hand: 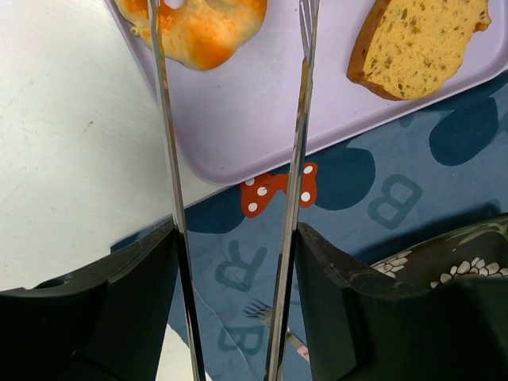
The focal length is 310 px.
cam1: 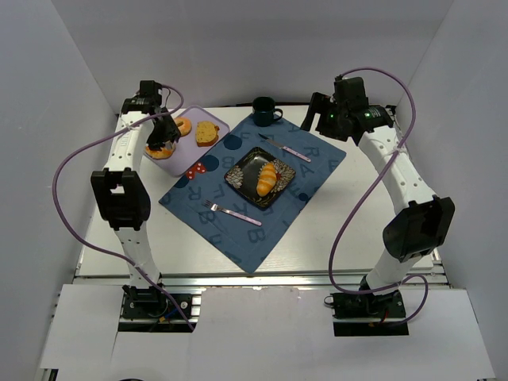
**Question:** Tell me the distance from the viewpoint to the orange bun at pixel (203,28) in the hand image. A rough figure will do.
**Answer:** 8in

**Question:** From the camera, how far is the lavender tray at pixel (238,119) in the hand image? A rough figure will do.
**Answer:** 11in

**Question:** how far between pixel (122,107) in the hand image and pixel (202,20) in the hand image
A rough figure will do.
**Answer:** 4in

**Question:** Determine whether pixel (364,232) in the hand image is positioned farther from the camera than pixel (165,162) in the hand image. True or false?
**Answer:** True

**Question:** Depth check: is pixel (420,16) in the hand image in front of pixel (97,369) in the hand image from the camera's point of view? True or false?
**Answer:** False

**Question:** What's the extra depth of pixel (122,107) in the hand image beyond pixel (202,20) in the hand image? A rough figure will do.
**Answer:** 2in

